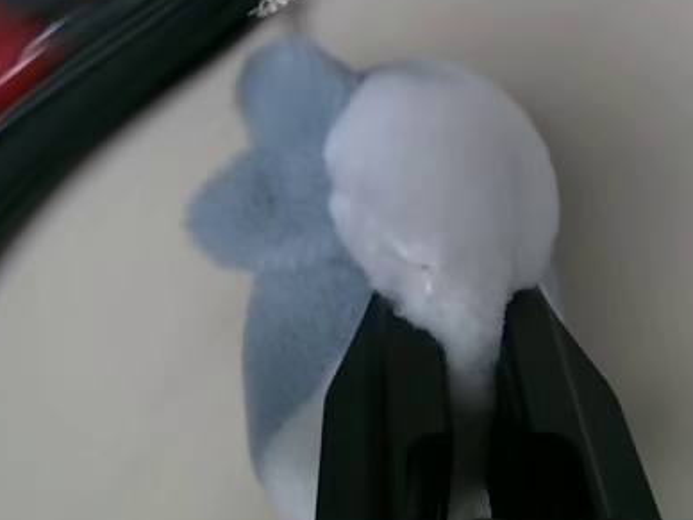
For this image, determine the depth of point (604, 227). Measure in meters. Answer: ~0.185 meters
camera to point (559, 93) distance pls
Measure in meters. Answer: ~0.182 meters
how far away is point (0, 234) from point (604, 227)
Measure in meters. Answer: ~0.160 meters
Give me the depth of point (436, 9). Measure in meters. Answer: ~0.182 meters
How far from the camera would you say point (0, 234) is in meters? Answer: ~0.193 meters
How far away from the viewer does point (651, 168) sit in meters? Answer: ~0.183 meters
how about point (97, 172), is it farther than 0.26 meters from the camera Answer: No
